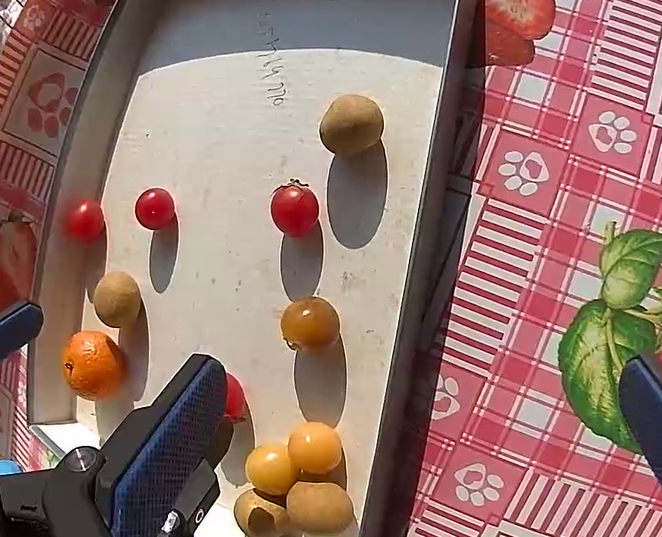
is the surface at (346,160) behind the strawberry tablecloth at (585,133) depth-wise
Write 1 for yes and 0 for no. 1
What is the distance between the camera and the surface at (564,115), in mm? 162 millimeters
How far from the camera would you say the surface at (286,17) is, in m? 0.212 meters
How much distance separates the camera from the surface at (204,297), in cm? 21.6 centimeters
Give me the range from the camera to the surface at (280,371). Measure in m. 0.198 meters
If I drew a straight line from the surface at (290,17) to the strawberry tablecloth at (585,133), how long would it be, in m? 0.152 meters
